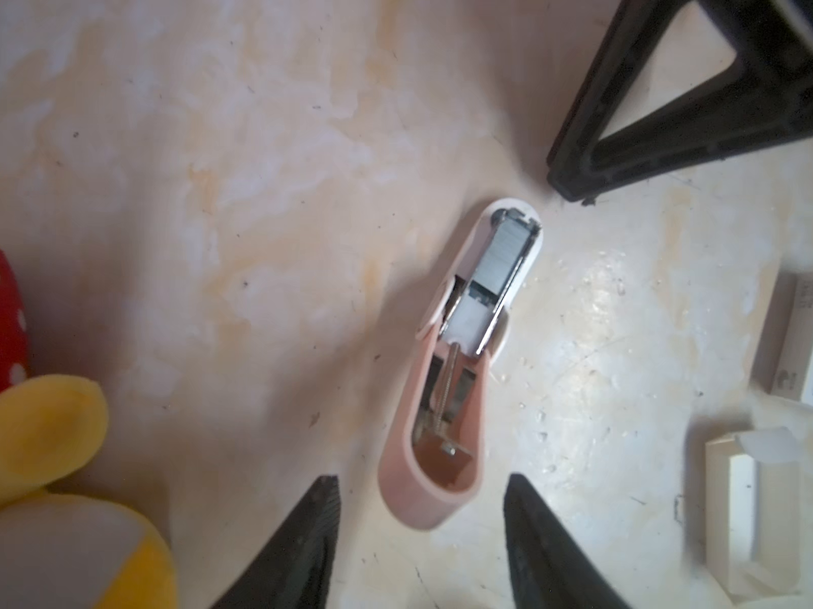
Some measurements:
Question: Does the hand show up to the right of the open box seen at (750, 506) in the frame? Return a boolean.
Answer: False

Question: The staples seen at (503, 257) to the right of the gripper? Return a boolean.
Answer: True

Question: Quick one: in the image, is the open box seen at (750, 506) down or up from the staples seen at (503, 257)?
Answer: Down

